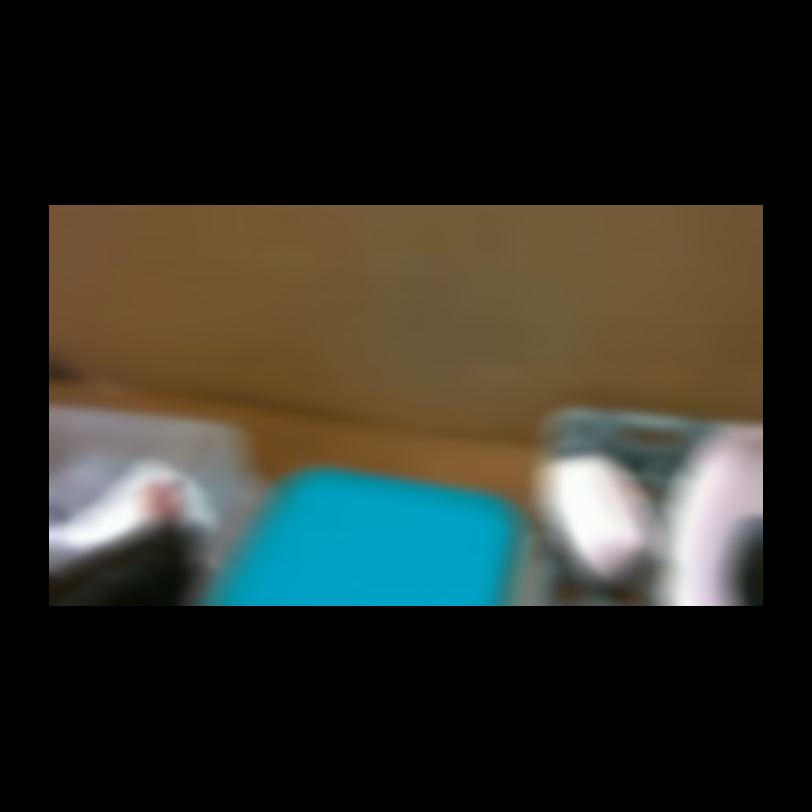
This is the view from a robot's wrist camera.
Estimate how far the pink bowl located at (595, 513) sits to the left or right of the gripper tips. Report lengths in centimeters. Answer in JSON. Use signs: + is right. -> {"right_cm": 11.7}
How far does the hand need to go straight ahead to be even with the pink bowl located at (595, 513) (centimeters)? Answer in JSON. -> {"value_cm": 32.0}
